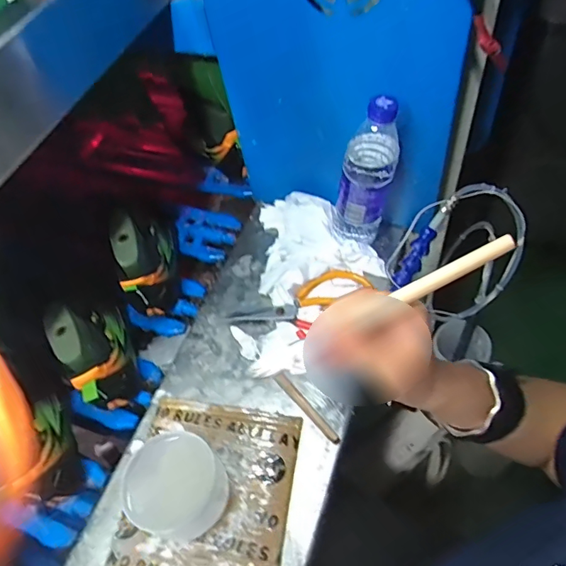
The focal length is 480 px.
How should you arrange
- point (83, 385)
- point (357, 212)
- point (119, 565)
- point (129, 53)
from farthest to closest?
1. point (129, 53)
2. point (357, 212)
3. point (83, 385)
4. point (119, 565)

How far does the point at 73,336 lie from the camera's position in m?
0.546

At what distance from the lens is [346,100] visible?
1.954ft

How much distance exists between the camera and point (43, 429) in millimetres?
558

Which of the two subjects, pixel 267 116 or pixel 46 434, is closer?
pixel 46 434

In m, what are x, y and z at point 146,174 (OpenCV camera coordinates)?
(-0.270, -0.215, 0.952)

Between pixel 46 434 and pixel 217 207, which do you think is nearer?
pixel 46 434

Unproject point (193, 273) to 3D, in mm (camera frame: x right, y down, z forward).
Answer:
(-168, -17, 901)

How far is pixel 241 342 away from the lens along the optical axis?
2.044 feet

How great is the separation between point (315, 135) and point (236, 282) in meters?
0.232

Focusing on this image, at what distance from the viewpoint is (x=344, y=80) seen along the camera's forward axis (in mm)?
574

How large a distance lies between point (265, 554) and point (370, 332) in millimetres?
298

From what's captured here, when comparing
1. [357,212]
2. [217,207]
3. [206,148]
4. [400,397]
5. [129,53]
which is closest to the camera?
[400,397]

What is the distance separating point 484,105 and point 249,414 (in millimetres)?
519

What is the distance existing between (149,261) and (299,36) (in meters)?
0.337

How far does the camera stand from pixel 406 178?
25.93 inches

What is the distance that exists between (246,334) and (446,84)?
373mm

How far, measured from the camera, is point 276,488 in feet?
1.692

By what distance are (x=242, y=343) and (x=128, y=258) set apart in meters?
0.180

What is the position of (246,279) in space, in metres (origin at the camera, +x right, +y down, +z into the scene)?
(-0.052, -0.005, 0.696)

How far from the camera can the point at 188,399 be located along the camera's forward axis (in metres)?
0.593

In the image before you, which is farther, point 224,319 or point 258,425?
point 224,319

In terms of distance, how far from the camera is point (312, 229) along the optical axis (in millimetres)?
710
